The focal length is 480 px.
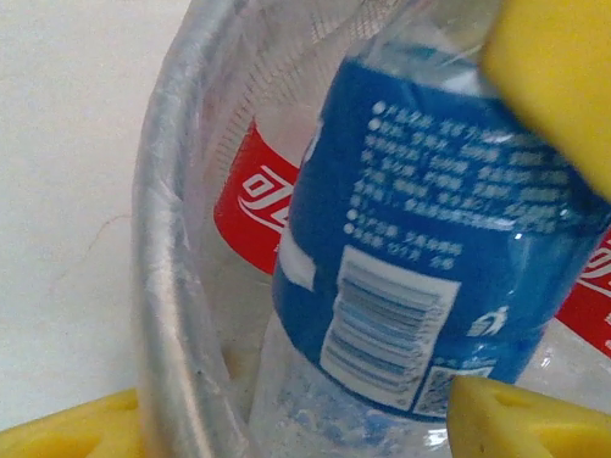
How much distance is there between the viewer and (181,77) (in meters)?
0.104

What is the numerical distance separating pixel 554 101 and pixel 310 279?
0.054m

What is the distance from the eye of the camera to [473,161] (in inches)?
2.91

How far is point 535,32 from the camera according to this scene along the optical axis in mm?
63

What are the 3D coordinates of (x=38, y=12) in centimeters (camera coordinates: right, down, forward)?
(-22.9, -18.5, 40.7)

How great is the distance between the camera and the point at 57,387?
310mm

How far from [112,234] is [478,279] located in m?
0.328

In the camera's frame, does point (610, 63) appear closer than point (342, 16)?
Yes

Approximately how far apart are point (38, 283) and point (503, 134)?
0.338 metres

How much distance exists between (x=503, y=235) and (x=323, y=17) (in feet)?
0.342

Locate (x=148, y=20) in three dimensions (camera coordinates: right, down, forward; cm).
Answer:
(-14.8, -19.7, 44.8)

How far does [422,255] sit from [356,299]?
0.63 inches

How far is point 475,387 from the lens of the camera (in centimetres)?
8.3

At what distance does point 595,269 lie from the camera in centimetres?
17.8

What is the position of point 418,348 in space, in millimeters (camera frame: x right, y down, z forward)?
(21, 23, 90)

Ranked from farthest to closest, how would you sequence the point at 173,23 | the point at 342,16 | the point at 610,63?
1. the point at 173,23
2. the point at 342,16
3. the point at 610,63

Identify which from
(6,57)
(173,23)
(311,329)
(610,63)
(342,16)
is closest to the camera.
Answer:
(610,63)

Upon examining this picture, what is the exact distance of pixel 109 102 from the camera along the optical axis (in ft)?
1.313

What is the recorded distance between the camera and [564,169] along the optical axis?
0.073m

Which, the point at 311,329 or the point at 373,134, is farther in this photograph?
the point at 311,329

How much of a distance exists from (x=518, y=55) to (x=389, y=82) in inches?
0.79

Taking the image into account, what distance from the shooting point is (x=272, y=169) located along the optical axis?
0.548 feet

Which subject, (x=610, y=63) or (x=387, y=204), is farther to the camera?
(x=387, y=204)
